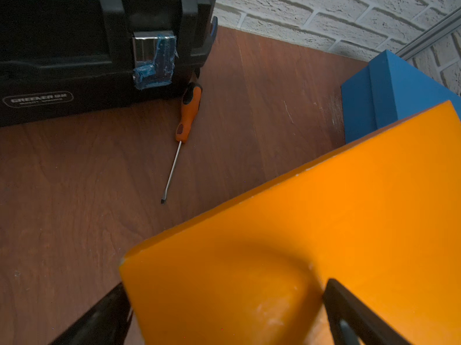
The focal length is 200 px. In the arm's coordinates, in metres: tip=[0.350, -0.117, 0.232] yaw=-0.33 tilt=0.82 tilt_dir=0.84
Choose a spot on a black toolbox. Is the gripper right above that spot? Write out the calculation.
Black toolbox: at (51, 56)
Going straight down, the gripper lands at: (172, 248)
Error right in the image ~ -0.133 m
Error up in the image ~ 0.166 m
Image right, in the arm's axes = (cos(yaw), sin(yaw)) = (cos(-0.33), sin(-0.33)) = (0.946, -0.324)
Image up, in the arm's axes = (-sin(yaw), cos(yaw)) = (0.324, 0.946)
Move = error right * image right + error up * image up = -0.133 * (0.946, -0.324) + 0.166 * (0.324, 0.946) = (-0.072, 0.200) m
Goal = tip + move = (0.350, -0.117) + (-0.072, 0.200) = (0.278, 0.083) m
Distance to move = sqrt((-0.072)**2 + 0.200**2) = 0.213 m
Lined up (within 0.02 m)? 0.213 >= 0.02, so no
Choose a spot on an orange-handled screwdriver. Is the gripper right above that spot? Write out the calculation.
Orange-handled screwdriver: at (193, 94)
Going straight down, the gripper lands at: (172, 248)
Error right in the image ~ 0.012 m
Error up in the image ~ 0.225 m
Image right, in the arm's axes = (cos(yaw), sin(yaw)) = (cos(-0.33), sin(-0.33)) = (0.946, -0.324)
Image up, in the arm's axes = (-sin(yaw), cos(yaw)) = (0.324, 0.946)
Move = error right * image right + error up * image up = 0.012 * (0.946, -0.324) + 0.225 * (0.324, 0.946) = (0.084, 0.209) m
Goal = tip + move = (0.350, -0.117) + (0.084, 0.209) = (0.434, 0.092) m
Distance to move = sqrt(0.084**2 + 0.209**2) = 0.225 m
Lined up (within 0.02 m)? 0.225 >= 0.02, so no
